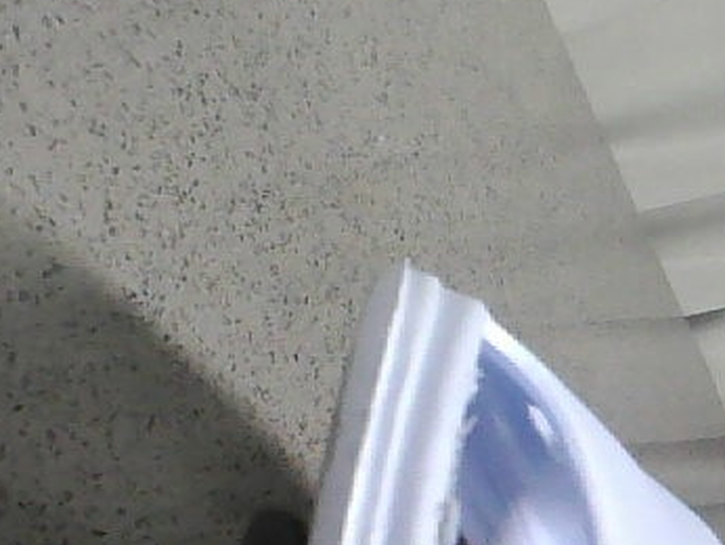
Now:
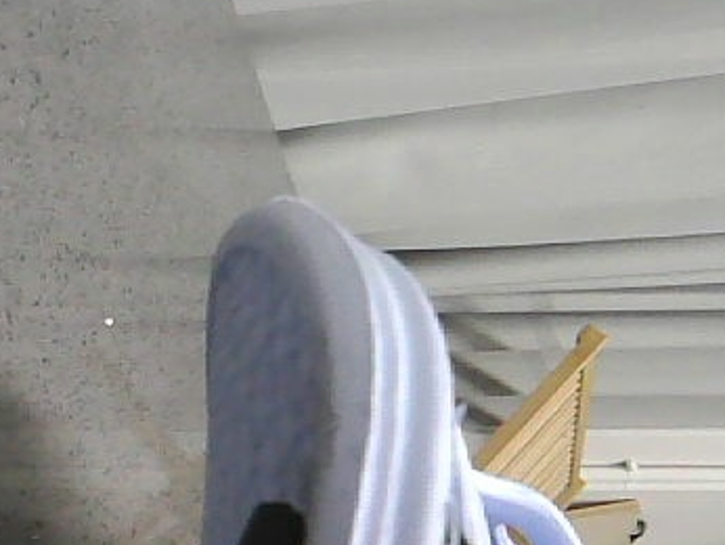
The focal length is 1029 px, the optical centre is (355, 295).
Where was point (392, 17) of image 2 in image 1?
out of view
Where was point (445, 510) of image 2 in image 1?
moved
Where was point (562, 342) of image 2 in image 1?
out of view
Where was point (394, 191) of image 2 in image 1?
out of view
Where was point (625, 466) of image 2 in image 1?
out of view
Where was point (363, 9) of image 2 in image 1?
out of view
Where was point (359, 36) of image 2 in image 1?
out of view
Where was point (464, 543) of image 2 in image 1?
on the gripper
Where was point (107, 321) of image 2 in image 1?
hidden
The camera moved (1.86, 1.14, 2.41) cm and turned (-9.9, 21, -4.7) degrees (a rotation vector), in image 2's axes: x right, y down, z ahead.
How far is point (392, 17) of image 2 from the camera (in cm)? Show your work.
In image 1: out of view, so can't triangulate
Depth by eye ≈ 72.6 cm
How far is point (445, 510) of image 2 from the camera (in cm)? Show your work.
In image 1: it moved, so can't triangulate
Depth by eye ≈ 9.7 cm
